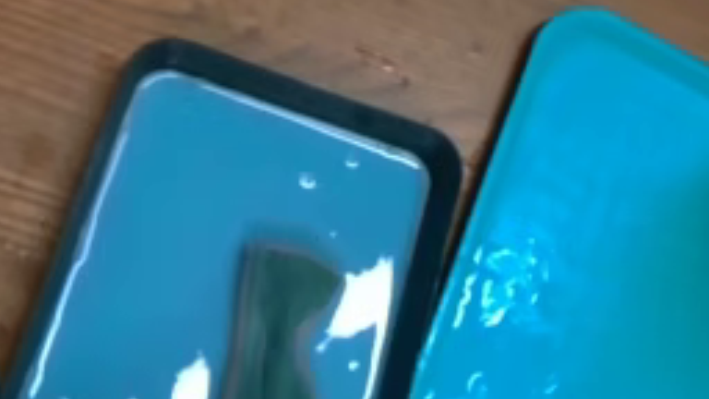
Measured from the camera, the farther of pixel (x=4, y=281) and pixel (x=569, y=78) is pixel (x=569, y=78).
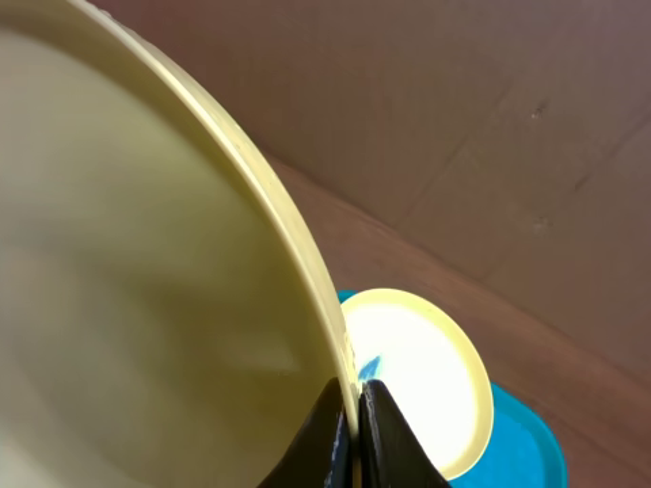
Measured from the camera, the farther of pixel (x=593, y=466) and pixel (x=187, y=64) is pixel (x=187, y=64).
